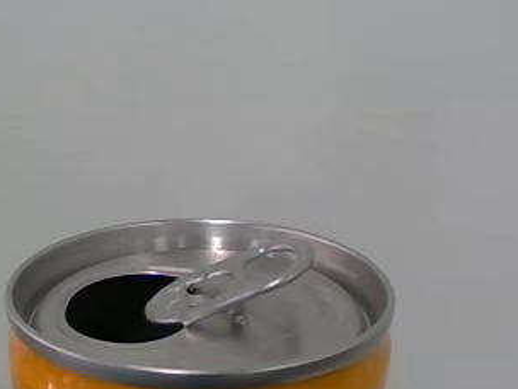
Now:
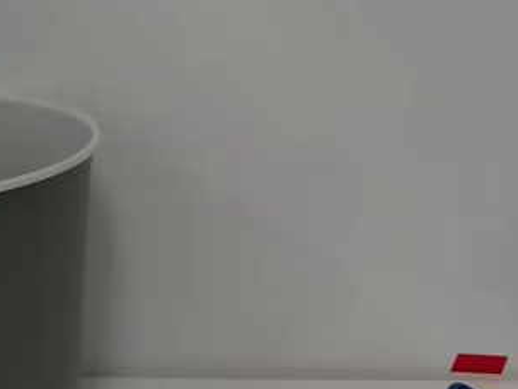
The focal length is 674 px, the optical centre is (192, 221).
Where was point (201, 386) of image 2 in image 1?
out of view
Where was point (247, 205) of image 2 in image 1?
out of view
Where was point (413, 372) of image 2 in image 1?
out of view
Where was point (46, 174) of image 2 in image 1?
out of view
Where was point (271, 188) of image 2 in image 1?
out of view
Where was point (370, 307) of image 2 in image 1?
out of view
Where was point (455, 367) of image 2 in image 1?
out of view
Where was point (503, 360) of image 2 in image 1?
out of view
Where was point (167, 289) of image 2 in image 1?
out of view
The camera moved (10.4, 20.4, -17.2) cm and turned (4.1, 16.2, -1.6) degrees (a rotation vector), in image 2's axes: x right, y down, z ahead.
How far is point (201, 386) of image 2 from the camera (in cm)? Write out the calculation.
Same point in image 1: out of view, so can't triangulate
Depth by eye ≈ 54.5 cm
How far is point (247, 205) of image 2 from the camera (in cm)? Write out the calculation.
Same point in image 1: out of view, so can't triangulate
Depth by eye ≈ 50.5 cm
